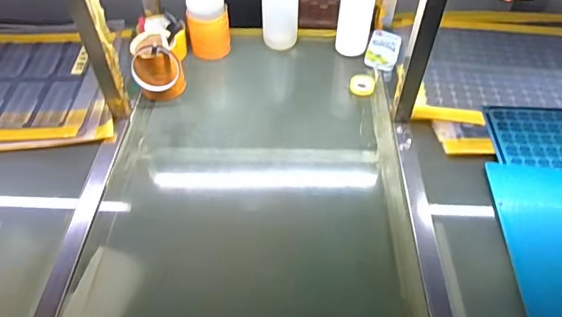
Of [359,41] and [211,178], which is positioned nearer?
[211,178]

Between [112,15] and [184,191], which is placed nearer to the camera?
[184,191]

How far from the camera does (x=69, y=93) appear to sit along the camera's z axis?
0.77 m

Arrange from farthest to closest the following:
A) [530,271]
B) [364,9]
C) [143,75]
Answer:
[364,9] > [143,75] > [530,271]

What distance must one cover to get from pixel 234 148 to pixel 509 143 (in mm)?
468

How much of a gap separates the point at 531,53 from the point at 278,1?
53.5 cm

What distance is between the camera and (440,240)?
2.052ft

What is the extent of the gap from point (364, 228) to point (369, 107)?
0.26 m

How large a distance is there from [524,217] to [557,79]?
14.42 inches

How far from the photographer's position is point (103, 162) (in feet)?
2.25

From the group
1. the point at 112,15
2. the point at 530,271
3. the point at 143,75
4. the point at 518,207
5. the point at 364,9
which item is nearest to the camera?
the point at 530,271

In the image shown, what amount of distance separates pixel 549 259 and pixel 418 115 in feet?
1.00

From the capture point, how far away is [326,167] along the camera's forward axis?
0.70 m

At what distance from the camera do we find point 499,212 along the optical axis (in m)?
0.65

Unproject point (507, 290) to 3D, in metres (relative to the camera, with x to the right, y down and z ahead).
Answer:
(0.294, 0.172, 0.565)

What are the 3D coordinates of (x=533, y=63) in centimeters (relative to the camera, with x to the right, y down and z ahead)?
(51.1, -19.2, 87.2)

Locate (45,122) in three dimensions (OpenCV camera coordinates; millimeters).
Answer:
(-408, -63, 742)

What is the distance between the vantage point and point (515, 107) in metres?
0.79

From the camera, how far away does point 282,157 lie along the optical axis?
717 millimetres

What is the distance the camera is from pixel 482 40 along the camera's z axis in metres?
0.92

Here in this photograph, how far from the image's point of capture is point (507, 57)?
0.88 metres

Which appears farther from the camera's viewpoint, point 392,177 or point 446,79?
point 446,79

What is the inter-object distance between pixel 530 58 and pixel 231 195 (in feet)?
2.24
